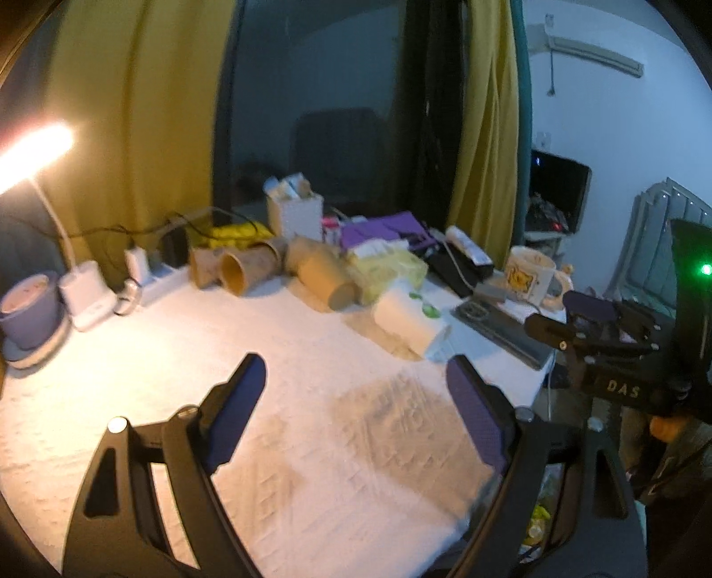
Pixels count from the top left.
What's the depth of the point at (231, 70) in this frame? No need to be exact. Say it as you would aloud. Thirty-nine centimetres.
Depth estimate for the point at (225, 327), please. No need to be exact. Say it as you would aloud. Thirty-four centimetres.
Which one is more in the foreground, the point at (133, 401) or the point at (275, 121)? The point at (133, 401).
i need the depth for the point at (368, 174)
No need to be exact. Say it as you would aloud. Ninety-six centimetres.
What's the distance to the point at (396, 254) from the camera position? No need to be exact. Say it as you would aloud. Forty-three centimetres.
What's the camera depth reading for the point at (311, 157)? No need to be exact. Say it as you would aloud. Seventy-one centimetres.
